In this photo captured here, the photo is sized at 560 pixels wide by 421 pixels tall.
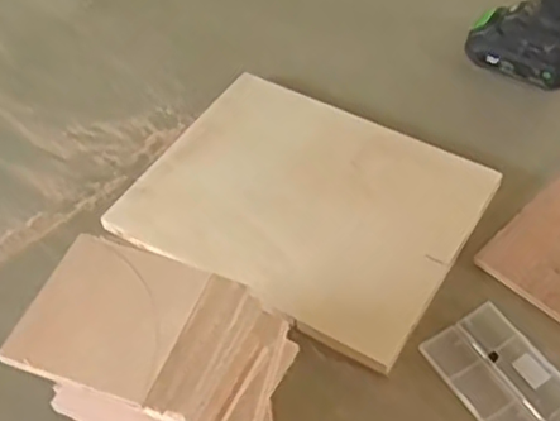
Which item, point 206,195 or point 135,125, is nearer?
point 206,195

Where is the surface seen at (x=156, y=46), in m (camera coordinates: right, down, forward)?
(-0.152, -0.202, 0.949)

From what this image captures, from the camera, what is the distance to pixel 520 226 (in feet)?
2.373

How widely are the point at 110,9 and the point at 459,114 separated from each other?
18.51 inches

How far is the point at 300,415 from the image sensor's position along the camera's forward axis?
0.627 m

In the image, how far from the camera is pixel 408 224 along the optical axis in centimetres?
72.7

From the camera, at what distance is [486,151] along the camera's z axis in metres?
0.813

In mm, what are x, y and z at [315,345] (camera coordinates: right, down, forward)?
(31, 118, 666)

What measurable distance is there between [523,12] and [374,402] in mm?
474

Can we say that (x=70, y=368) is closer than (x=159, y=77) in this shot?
Yes

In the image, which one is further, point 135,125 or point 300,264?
point 135,125

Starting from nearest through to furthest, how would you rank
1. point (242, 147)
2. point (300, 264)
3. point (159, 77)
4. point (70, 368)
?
1. point (70, 368)
2. point (300, 264)
3. point (242, 147)
4. point (159, 77)

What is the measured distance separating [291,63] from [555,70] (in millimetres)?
297

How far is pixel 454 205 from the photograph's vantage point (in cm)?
72.8

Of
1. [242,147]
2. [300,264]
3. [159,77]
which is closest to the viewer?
[300,264]

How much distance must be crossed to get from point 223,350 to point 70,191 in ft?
1.168

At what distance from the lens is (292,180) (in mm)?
774

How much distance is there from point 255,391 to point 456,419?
0.595 feet

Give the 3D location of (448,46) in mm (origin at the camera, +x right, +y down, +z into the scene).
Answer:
(196, -191, 886)

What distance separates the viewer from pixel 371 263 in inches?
28.04

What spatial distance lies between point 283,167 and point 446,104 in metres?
0.205

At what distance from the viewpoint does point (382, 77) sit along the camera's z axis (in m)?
0.864

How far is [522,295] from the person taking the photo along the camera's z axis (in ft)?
2.246
